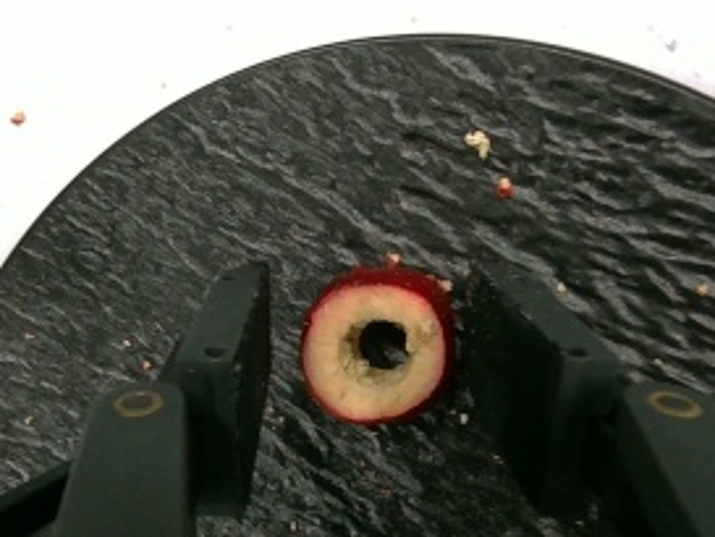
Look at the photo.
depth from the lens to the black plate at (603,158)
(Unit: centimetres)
Around 11.0 cm.
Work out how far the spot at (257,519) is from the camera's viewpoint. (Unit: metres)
About 0.121 m from the camera.
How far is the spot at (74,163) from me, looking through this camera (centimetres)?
Somewhere near 15.5 cm.
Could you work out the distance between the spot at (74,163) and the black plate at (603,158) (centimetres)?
Approximately 13.4 cm.
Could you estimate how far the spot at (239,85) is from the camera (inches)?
Roughly 4.8 in from the viewpoint.
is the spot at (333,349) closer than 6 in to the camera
yes
